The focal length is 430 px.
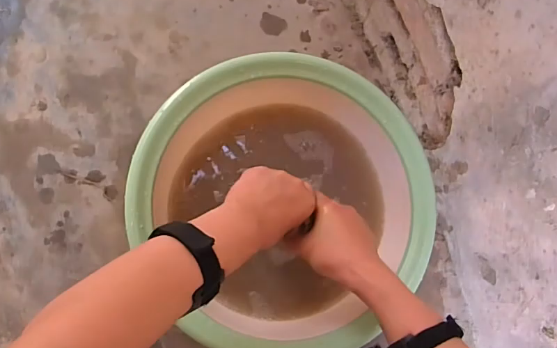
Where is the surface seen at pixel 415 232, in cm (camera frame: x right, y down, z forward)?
(17.2, 7.1, 51.6)

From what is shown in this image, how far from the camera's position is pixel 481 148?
1.624 feet

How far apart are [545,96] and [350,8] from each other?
0.41 m

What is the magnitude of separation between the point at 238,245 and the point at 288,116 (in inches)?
10.82

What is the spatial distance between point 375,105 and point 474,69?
5.43 inches

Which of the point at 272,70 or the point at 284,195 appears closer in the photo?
the point at 284,195

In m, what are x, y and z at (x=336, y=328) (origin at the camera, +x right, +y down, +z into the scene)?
(0.073, 0.179, 0.481)

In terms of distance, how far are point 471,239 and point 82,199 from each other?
559mm

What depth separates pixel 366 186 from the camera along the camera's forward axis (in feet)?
1.89

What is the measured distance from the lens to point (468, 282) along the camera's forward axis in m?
0.60

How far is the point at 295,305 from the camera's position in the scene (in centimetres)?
55.2

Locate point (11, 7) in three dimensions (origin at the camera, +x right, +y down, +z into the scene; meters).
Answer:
(-0.449, -0.296, 0.596)

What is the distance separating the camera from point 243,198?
15.37 inches

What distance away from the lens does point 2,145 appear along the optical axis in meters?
0.56

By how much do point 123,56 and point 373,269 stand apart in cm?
47.9

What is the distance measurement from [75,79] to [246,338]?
45.4 centimetres

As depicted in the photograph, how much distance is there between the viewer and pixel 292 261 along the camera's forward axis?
567 mm

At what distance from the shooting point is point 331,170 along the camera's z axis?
0.58 meters

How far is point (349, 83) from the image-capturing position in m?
0.53
